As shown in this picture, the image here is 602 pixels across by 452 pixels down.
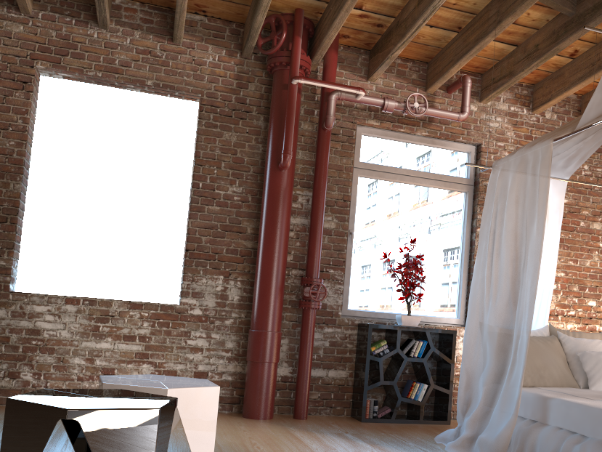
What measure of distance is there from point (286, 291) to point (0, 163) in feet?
8.15

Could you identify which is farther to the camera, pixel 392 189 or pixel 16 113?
pixel 392 189

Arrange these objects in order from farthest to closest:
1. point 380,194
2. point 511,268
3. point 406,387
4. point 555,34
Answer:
point 380,194, point 406,387, point 555,34, point 511,268

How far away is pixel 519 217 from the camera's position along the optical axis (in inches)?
169

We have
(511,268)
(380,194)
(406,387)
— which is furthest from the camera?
(380,194)

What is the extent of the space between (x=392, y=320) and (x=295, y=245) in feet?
3.86

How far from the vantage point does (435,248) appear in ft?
20.1

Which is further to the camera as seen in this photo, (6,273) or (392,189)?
(392,189)

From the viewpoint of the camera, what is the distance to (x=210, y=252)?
5541 millimetres

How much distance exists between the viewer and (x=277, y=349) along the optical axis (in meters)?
5.28

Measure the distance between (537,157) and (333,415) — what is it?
287 centimetres

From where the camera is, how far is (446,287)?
6.09 metres

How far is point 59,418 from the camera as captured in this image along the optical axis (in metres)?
2.14

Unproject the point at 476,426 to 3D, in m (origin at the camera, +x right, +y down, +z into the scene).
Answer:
(1.20, 1.37, 4.20)

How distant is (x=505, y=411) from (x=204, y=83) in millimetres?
3659

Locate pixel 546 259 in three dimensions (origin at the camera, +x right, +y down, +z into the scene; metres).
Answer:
(1.90, 0.26, 4.82)

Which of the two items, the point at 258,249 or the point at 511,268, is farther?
the point at 258,249

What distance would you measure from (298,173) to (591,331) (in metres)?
3.41

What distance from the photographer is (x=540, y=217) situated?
4018 millimetres

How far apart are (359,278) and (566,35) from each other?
2.65 meters

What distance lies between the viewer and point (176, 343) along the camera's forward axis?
5.38 metres

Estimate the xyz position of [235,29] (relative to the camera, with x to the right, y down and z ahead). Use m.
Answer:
(-0.57, -1.71, 5.83)

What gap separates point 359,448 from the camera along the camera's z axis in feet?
13.9
